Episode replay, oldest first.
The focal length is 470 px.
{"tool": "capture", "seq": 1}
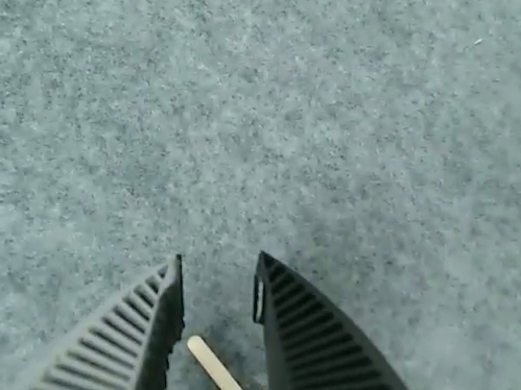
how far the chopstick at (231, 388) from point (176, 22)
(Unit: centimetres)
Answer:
15.3cm.
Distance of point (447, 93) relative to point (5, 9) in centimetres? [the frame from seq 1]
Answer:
20.2cm.
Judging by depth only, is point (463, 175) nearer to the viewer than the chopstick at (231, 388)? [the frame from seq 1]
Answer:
No.
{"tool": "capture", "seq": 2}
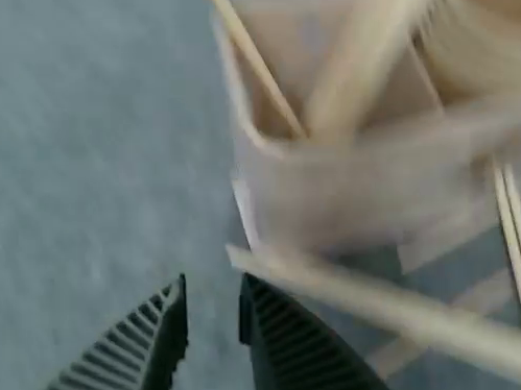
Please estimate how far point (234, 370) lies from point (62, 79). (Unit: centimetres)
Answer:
22.8cm.
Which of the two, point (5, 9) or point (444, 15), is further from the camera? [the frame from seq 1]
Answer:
Point (444, 15).
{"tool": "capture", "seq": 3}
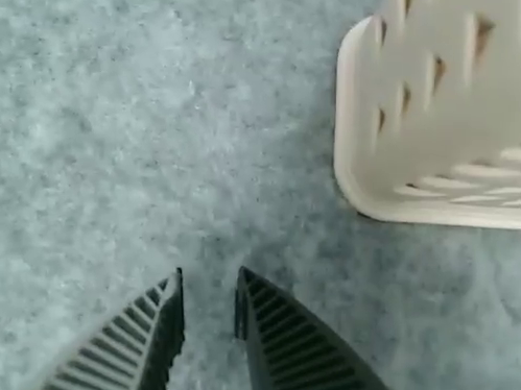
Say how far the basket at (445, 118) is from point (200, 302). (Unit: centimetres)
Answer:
8.6cm.
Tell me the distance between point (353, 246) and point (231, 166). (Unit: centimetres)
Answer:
4.5cm.
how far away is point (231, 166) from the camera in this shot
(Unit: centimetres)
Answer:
14.5cm.
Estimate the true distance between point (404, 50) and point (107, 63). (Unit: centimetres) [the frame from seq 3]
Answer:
8.8cm.
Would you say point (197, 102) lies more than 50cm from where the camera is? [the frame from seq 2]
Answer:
No.
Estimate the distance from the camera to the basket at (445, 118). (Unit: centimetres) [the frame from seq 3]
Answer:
8.9cm.
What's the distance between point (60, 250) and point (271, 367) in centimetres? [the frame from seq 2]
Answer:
23.4cm.
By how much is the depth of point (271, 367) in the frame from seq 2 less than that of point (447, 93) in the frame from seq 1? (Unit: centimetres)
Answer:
14.8cm.
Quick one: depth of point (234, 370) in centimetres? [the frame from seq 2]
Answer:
26.5cm.
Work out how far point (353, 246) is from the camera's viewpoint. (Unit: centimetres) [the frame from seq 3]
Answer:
14.5cm.
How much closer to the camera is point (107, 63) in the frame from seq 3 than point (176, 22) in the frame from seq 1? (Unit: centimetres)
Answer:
6.2cm.
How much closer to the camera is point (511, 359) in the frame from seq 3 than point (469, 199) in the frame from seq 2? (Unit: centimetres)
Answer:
13.8cm.
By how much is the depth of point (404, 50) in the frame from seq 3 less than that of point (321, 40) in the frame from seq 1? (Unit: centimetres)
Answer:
12.0cm.
